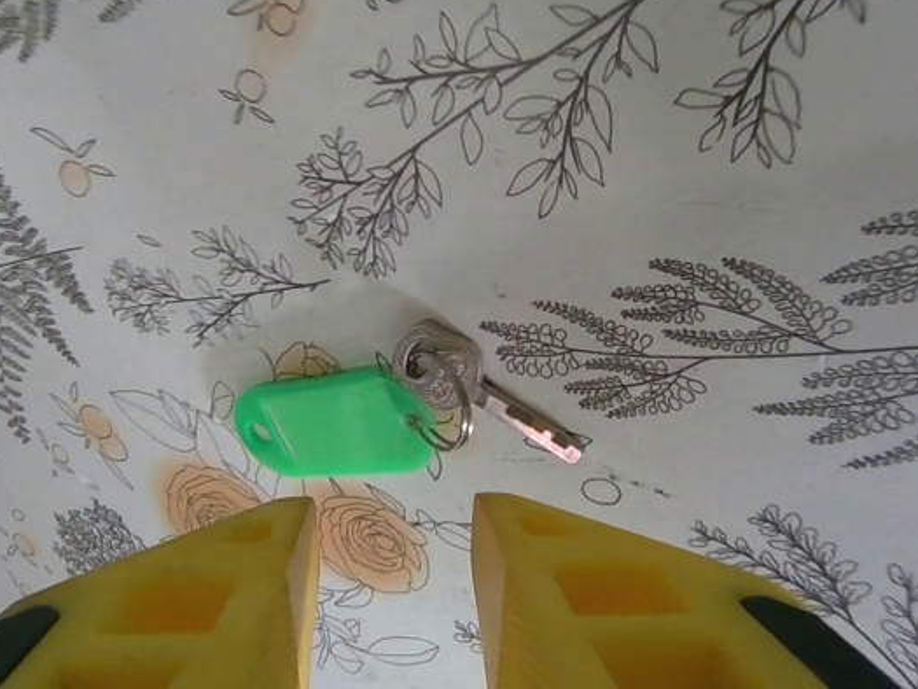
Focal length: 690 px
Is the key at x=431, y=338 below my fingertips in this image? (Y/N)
N.
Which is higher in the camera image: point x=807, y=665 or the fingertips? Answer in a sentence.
The fingertips are higher in the camera image.
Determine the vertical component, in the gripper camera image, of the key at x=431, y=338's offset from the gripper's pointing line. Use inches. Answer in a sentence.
The gripper's vertical error to the key at x=431, y=338, expressed in its own frame, is 0.5 inches up.
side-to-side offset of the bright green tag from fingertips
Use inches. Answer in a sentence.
Taken left-right from the claw, the bright green tag is located 0.4 inches left.
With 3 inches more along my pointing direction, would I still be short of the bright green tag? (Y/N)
N
